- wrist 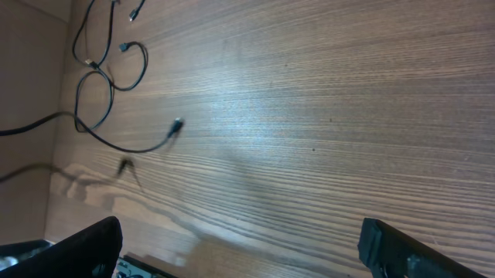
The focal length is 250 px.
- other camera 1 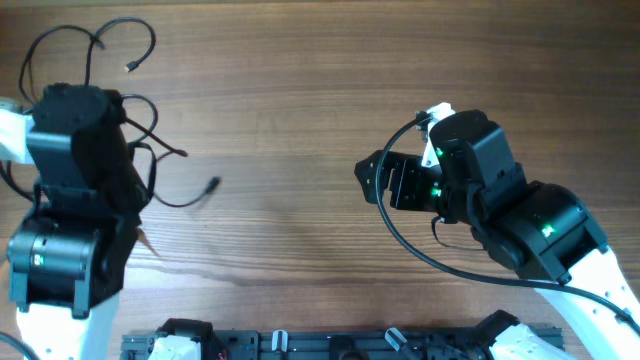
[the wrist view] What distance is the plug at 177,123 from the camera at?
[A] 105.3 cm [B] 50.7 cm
[B] 50.7 cm
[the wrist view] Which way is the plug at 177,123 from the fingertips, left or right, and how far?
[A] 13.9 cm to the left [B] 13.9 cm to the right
[A] 13.9 cm to the left
